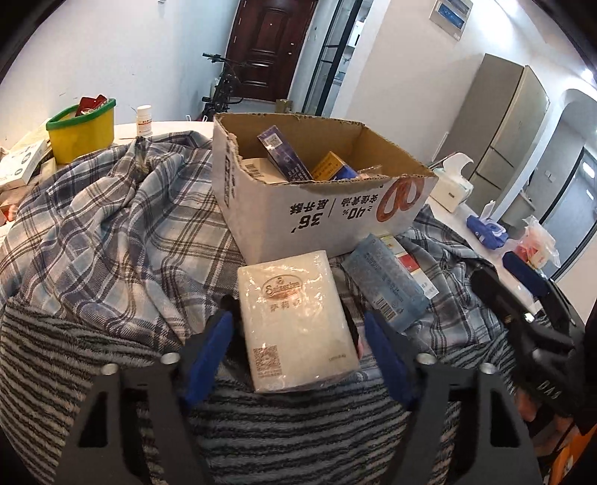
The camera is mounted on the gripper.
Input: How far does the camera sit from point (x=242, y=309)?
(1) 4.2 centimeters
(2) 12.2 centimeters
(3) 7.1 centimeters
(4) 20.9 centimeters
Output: (2) 12.2 centimeters
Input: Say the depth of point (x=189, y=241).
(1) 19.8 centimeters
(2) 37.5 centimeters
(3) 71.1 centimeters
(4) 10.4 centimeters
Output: (1) 19.8 centimeters
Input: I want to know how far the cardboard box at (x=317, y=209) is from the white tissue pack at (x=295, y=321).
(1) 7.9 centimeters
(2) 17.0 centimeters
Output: (1) 7.9 centimeters
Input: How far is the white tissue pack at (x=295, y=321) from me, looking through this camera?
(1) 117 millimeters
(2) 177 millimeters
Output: (1) 117 millimeters
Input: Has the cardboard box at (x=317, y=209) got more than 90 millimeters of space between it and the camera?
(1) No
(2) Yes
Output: (2) Yes
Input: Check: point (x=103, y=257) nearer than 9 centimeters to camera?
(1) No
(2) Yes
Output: (1) No
